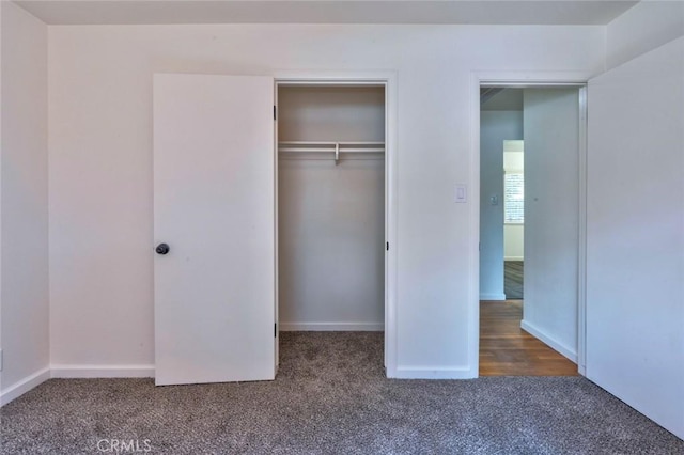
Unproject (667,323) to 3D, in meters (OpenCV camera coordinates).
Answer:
(1.74, 0.51, 1.70)

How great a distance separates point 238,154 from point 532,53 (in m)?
2.12

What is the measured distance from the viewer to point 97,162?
2.20 m

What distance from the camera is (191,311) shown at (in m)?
2.12

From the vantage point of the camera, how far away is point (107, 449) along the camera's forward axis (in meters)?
1.55

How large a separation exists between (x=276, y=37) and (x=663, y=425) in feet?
10.7

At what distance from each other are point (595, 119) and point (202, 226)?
272 centimetres

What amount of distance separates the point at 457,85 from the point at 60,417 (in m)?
3.15

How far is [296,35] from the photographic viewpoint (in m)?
2.18

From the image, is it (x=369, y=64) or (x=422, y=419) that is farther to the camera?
(x=369, y=64)

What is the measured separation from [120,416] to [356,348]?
5.38 ft

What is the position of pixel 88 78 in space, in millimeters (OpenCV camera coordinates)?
(-1735, -1019, 2178)

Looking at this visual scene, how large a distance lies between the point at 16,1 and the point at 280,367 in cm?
288

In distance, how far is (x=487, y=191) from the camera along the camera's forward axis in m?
4.15

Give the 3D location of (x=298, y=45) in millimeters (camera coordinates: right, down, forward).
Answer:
(-297, -1251, 2188)

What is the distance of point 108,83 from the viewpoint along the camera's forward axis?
7.16ft

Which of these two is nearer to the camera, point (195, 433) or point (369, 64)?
point (195, 433)

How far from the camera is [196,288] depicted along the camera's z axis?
6.95 feet

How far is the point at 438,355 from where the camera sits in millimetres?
2217

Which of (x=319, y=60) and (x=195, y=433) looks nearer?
(x=195, y=433)

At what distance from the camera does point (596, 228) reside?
6.92 feet
